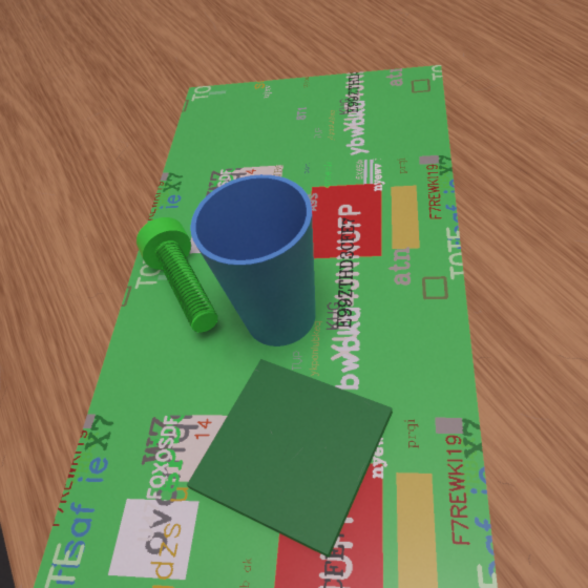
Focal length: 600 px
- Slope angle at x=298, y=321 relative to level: 84°
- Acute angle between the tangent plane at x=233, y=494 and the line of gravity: 90°
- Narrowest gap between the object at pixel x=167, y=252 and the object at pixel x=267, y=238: 1.4 cm
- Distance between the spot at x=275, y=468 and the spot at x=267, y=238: 14.7 cm
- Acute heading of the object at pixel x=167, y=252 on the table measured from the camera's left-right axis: 63°
